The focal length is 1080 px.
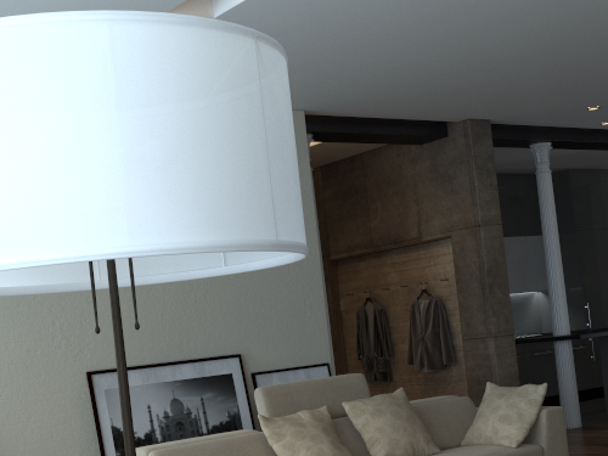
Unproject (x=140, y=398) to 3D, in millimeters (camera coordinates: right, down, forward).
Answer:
(-1115, 1170, 7479)

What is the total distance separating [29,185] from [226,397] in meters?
6.34

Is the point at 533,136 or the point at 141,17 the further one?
the point at 533,136

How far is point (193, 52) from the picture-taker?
5.61ft

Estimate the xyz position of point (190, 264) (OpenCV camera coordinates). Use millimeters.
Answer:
(-236, 77, 2290)

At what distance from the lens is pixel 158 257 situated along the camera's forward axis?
2303mm

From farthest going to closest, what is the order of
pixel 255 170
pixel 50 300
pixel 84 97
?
pixel 50 300, pixel 255 170, pixel 84 97

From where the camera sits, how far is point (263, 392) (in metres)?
6.39

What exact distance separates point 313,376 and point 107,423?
1720 mm

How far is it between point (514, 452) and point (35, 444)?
308cm

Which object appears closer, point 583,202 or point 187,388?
point 187,388

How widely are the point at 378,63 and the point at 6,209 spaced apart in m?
5.94

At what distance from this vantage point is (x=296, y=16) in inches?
242

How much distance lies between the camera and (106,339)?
7468 mm

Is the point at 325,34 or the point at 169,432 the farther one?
the point at 169,432

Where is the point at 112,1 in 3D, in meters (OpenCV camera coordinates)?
(-0.95, -1.13, 5.65)

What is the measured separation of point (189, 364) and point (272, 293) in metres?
0.90

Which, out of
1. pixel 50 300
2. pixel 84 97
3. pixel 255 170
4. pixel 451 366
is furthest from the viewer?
pixel 451 366

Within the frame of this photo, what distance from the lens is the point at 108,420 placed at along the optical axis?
731 cm

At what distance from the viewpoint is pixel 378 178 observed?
35.3ft

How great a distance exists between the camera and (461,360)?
32.7ft

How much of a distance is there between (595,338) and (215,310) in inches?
282

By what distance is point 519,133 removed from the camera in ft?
34.2
